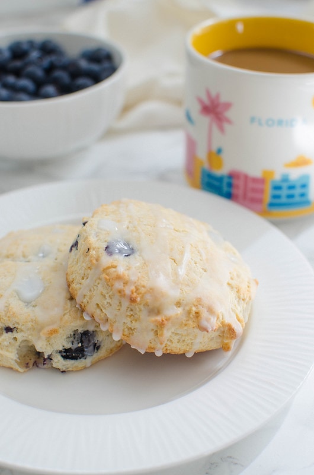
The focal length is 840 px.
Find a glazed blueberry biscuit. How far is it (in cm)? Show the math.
Position in the image: (159, 279)
Edges: (76, 240), (246, 319)
Span in the image = sqrt((246 - 76)^2 + (319 - 240)^2) = 187 px
True span ≈ 7.2 cm
Distance from the camera = focal length * true span / span in the image = 840 * 7.2 / 187 = 32.3 cm
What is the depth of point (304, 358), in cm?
32.0
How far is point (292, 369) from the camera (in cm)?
31.6
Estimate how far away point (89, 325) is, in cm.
33.0
